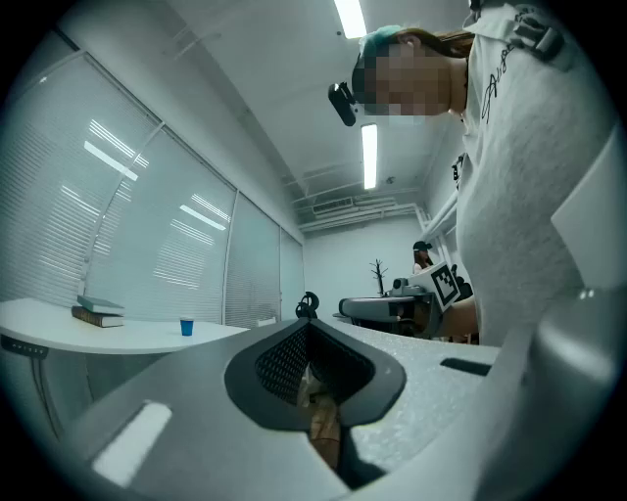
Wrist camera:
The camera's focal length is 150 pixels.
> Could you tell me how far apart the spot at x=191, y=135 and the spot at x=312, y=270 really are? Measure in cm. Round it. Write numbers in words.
Three hundred fifteen centimetres
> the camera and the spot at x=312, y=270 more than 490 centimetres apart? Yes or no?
No
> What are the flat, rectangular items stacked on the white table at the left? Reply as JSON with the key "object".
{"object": "books"}
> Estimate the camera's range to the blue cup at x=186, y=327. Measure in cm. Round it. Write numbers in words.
Fifty-one centimetres
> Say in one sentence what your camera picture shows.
A fisheye view of a bright white room shows a person in a light top leaning in close on the right, with tables and another person further back.
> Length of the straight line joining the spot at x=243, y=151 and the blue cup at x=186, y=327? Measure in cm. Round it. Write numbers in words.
Two hundred twenty-one centimetres
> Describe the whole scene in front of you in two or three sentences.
You are in a white room with strip lights on the ceiling and large glass panels with blinds along the left side. A white table on the left holds a few items, and a person wearing a cap and a head-mounted device stands close on the right. Further back, another person in a dark cap is near a dark-edged table, and a dark branching stand is visible against the far wall.
